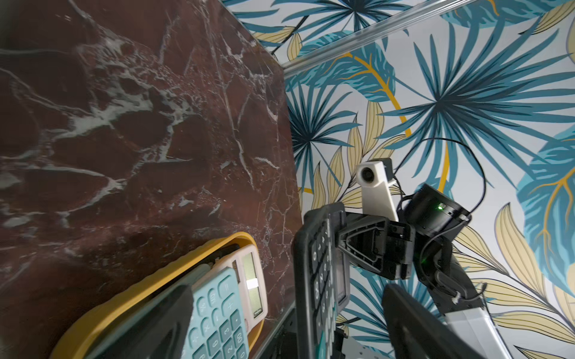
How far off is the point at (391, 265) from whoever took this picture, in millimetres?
The distance between the lens and the point at (391, 265) is 249 mm.

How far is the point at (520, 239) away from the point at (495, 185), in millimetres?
As the crow flies, the point at (520, 239) to the point at (495, 185) is 140 mm.

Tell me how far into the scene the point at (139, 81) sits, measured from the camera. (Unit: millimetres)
Looking through the camera, the point at (139, 81) is about 268 mm away.

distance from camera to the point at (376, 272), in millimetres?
Along the camera's viewing axis, the point at (376, 272) is 252 mm out.

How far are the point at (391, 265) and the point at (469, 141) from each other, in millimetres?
The estimated distance from the point at (469, 141) to the point at (391, 265) is 532 mm.

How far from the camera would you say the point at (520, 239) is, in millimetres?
Seen from the camera, the point at (520, 239) lies at a depth of 519 mm.

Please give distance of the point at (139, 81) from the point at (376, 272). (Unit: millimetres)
The distance of the point at (139, 81) from the point at (376, 272) is about 386 mm.

